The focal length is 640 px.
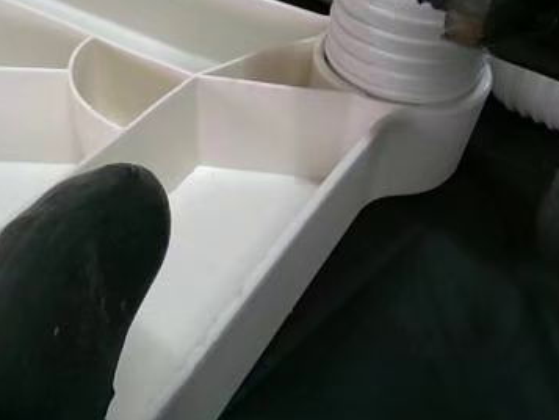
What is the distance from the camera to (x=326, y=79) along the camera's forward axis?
0.168m

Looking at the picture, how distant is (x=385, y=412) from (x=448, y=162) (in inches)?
2.89

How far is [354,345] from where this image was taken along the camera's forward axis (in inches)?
6.23

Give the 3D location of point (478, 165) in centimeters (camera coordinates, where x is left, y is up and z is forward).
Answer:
(-6.5, 1.5, 20.6)

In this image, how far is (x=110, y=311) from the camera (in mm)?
80

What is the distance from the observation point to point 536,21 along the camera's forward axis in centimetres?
11.7

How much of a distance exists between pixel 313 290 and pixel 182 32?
0.095 meters

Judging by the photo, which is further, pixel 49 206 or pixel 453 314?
pixel 453 314

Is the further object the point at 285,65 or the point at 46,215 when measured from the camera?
the point at 285,65

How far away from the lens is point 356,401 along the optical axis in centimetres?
14.8

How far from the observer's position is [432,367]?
15.7cm

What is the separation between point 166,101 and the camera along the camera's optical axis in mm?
157

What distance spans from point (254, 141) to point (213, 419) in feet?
0.243

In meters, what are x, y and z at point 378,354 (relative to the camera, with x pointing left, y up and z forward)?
(-0.024, -0.035, 0.157)

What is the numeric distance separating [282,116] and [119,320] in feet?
0.314

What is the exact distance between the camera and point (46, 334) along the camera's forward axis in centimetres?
6.6

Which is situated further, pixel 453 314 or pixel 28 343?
pixel 453 314

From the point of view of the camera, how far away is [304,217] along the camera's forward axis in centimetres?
13.8

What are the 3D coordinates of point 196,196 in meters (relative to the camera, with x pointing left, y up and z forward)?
(0.022, 0.004, 0.168)

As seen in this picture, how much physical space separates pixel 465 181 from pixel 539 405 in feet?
0.242
